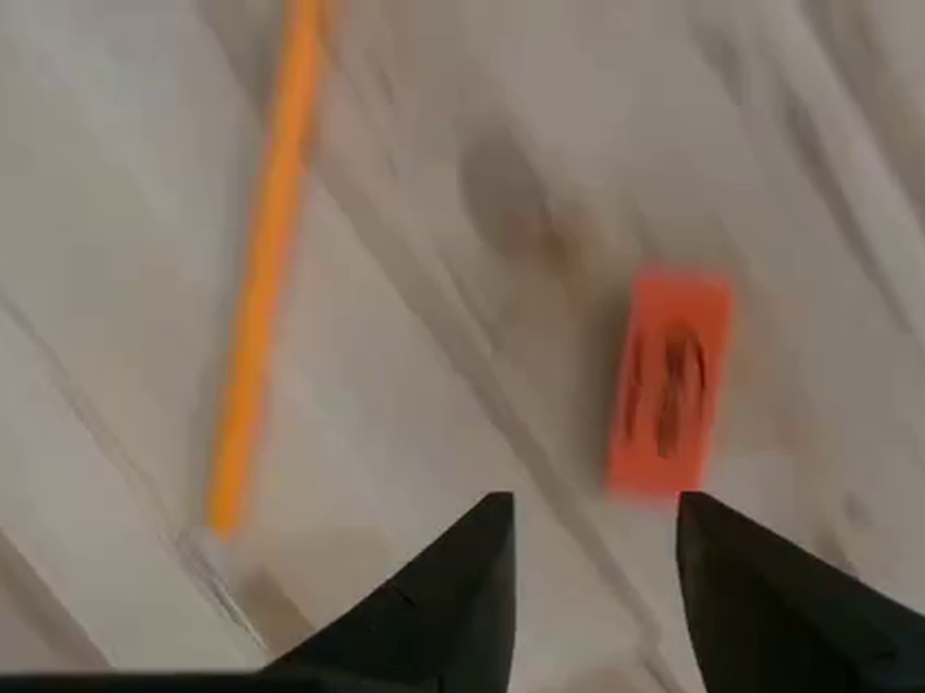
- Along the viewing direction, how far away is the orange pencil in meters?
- about 0.151 m
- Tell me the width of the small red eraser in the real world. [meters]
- about 0.019 m
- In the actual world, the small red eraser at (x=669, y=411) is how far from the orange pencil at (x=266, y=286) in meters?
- about 0.088 m
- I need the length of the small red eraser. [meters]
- about 0.047 m
